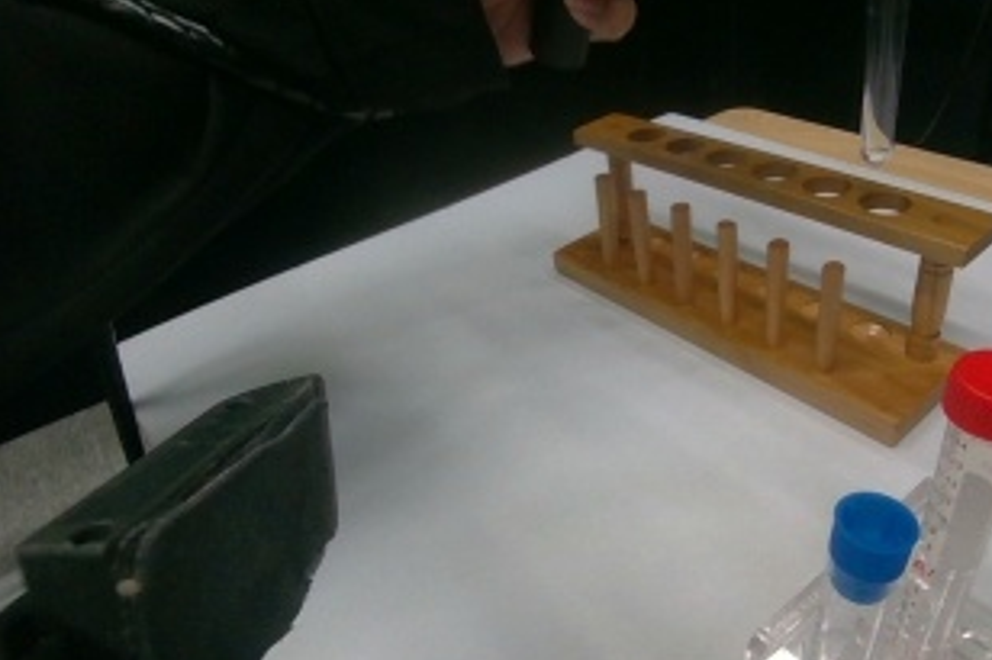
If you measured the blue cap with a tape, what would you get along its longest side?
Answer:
2.2cm
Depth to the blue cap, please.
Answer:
13.8cm
